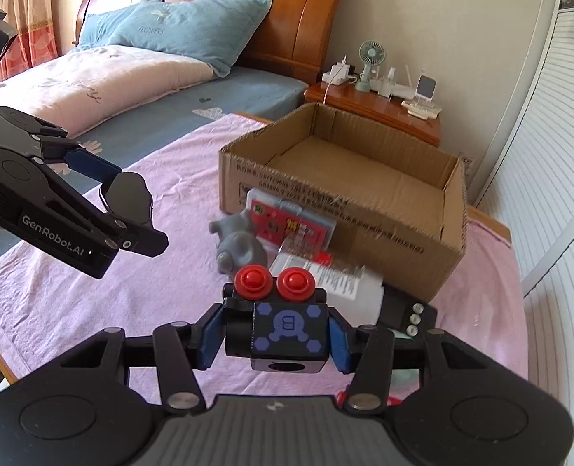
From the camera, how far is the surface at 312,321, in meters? Its depth is about 0.121 m.
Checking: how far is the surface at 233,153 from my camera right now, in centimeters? Depth: 31.3 cm.
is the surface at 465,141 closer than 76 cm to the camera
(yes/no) no
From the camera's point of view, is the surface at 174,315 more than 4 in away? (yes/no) yes
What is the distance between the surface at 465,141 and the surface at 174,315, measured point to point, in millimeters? 1367 mm
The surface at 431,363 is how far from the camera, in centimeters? Approximately 7.0 cm.
